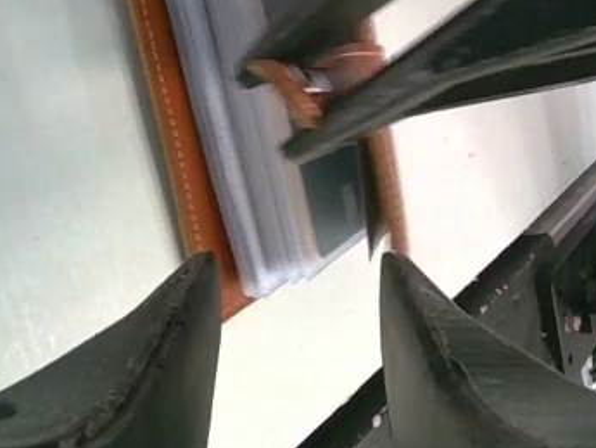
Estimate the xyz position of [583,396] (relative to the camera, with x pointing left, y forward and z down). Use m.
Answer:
(-0.030, 0.079, 0.018)

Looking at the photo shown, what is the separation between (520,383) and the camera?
83 mm

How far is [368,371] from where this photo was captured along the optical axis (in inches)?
11.07

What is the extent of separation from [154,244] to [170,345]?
0.107m

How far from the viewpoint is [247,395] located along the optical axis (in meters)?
0.230

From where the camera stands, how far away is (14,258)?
169 millimetres

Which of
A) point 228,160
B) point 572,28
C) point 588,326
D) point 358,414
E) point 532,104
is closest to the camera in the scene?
point 572,28

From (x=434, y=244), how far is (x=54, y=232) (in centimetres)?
18.8

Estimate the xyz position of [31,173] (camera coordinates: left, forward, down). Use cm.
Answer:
(6.2, 17.2, -1.2)

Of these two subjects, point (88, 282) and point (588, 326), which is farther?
point (588, 326)

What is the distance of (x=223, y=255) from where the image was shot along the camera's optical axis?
0.210 metres

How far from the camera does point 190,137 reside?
20.1 cm

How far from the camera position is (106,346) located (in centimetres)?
9.7

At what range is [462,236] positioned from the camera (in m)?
0.343

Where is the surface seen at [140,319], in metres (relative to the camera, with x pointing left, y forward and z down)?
(0.022, 0.107, 0.013)

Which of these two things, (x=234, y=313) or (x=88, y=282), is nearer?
(x=88, y=282)

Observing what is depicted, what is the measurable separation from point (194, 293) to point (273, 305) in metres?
0.121

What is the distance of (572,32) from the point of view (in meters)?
0.115

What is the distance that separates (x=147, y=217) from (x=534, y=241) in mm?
275

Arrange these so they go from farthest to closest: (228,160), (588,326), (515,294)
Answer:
1. (588,326)
2. (515,294)
3. (228,160)

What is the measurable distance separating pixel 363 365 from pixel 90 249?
12.9 cm

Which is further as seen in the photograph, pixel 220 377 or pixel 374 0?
pixel 220 377
